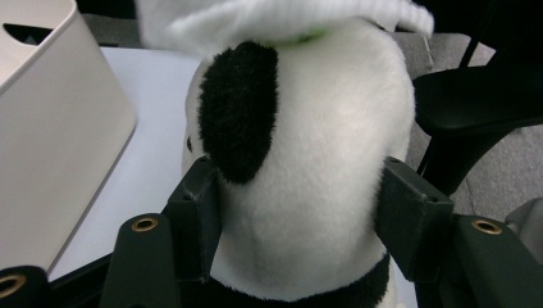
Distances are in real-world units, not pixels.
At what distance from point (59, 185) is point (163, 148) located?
10.9 cm

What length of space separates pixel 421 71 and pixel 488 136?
1.204 m

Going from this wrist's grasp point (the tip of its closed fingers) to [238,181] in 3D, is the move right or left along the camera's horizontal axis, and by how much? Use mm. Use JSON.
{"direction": "left", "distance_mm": 19}

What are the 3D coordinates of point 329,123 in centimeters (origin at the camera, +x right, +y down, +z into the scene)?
(1.7, -0.9, 8.0)

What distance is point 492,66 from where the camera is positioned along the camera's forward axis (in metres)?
0.353

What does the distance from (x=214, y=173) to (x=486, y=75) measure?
1.306 feet

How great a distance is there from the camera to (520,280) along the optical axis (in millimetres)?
49

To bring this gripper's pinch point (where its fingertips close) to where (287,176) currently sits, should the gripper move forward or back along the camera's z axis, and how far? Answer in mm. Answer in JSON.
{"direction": "back", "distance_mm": 35}

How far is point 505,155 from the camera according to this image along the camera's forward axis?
1.131 m

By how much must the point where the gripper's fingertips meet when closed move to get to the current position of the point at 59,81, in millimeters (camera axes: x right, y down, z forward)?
(-183, -67, 111)

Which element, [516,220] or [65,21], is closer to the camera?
[65,21]

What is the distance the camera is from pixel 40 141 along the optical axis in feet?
0.713

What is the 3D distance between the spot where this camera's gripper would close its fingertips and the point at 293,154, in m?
0.034

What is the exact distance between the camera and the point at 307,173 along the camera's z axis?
0.082 meters

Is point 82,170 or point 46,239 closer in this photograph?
point 46,239

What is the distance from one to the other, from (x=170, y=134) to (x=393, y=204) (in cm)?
30.7

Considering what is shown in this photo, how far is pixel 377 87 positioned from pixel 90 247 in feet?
0.973

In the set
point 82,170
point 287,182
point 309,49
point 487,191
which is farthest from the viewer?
point 487,191

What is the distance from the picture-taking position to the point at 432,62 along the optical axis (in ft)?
4.582

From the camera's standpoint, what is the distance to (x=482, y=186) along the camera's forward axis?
41.77 inches

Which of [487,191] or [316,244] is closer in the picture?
[316,244]

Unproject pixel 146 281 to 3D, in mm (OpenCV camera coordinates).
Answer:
(-22, 23, 49)

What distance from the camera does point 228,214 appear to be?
0.087 meters

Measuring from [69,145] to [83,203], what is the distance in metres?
0.065

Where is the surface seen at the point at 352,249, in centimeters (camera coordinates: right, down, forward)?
(2.5, 2.9, 8.5)

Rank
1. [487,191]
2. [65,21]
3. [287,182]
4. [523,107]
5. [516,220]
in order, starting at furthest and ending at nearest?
[487,191] > [516,220] > [523,107] > [65,21] > [287,182]

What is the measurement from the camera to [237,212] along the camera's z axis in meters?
0.085
